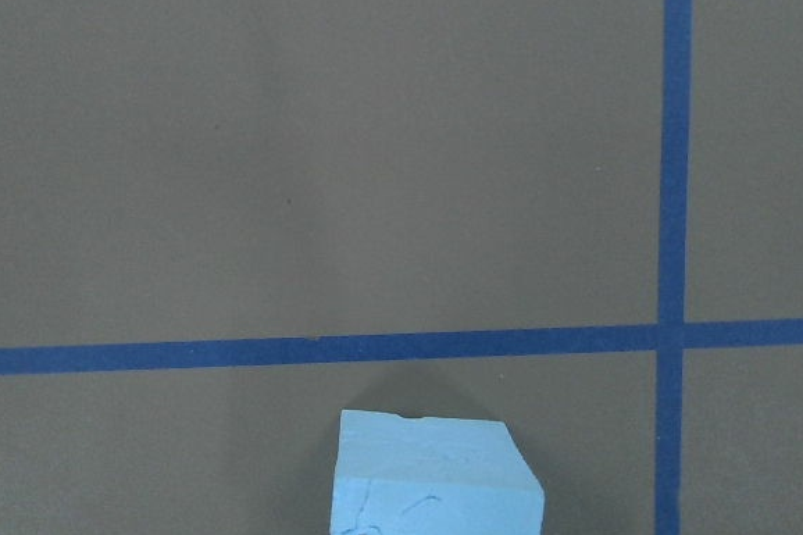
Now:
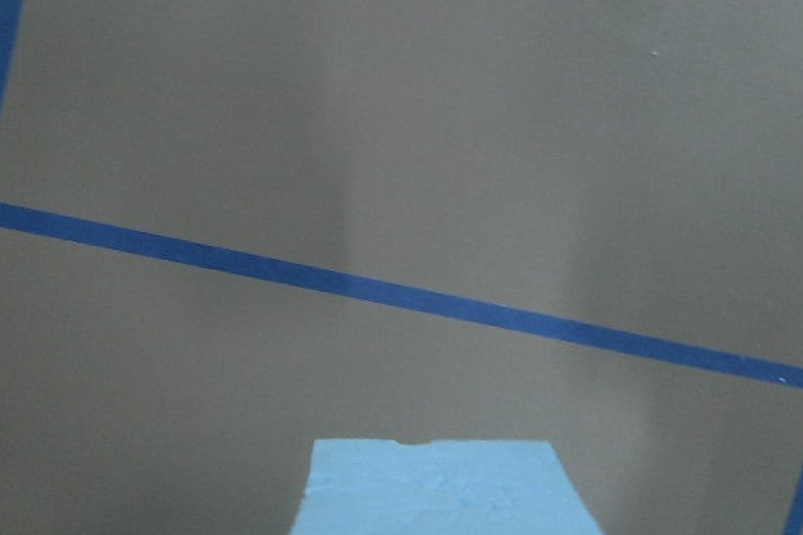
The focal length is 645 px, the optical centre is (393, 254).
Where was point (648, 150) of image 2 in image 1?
out of view
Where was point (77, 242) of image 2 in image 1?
[785, 345]
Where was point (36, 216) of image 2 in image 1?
[741, 327]
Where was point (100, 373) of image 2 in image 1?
out of view
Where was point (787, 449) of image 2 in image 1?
out of view
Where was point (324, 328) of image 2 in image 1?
out of view
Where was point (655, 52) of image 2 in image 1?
out of view
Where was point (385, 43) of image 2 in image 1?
out of view
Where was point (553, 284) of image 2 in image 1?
out of view
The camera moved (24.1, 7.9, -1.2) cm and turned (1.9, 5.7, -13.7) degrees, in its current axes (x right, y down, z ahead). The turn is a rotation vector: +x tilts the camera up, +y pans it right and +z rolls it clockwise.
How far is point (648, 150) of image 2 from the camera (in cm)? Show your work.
Same point in image 1: out of view, so can't triangulate
Estimated depth ≈ 29.0 cm
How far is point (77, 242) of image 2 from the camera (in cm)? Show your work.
Same point in image 1: (785, 345)
Lens distortion: small
Without the rotation = (785, 345) rotated by (-1.9, -5.7, 13.7) degrees = (672, 441)
Shift in x = 672 − 77 = 595 px
Pixels from centre = 672 − 393 = 279 px
Depth = (focal length × move right − pixels from centre × move ahead) ÷ shift = (645 × 24.1 − 279 × (-1.2)) ÷ 595 = (15544.5 − (-334.8)) ÷ 595 = 15879.3 ÷ 595 = 26.7 cm
